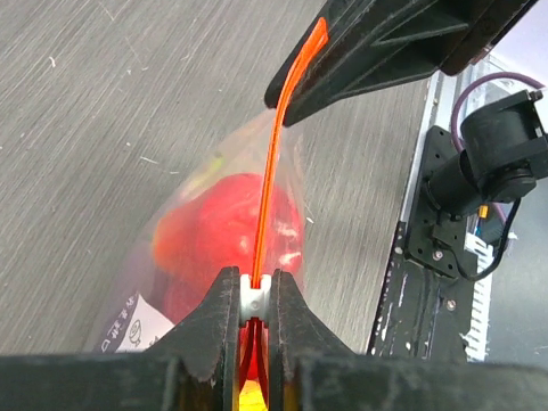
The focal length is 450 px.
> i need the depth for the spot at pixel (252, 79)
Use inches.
About 20.4 inches.
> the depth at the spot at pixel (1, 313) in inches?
About 12.7 inches.
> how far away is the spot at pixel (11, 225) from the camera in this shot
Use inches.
About 13.9 inches.
